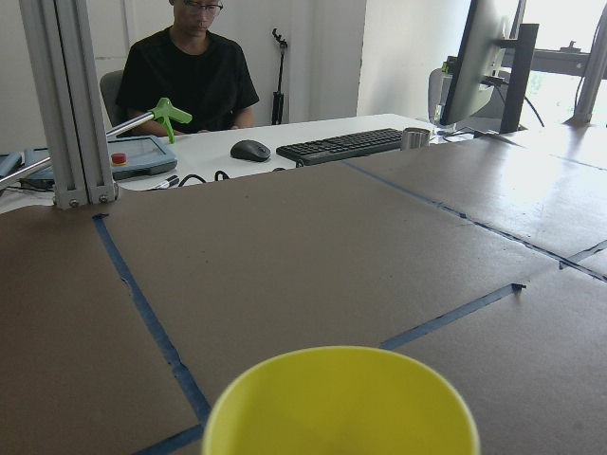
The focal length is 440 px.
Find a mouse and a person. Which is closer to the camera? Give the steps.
Mouse: at (250, 150), depth: about 108.5 cm
Person: at (194, 71), depth: about 163.7 cm
Depths: 108.5 < 163.7
Answer: mouse
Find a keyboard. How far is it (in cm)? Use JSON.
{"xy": [346, 146], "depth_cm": 116.7}
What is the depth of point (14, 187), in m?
0.837
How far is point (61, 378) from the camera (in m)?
0.291
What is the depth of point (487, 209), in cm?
58.8
